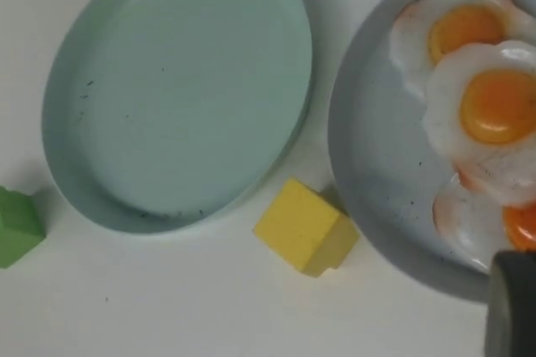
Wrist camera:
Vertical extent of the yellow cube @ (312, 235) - 3.6 cm
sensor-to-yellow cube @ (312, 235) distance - 36.8 cm
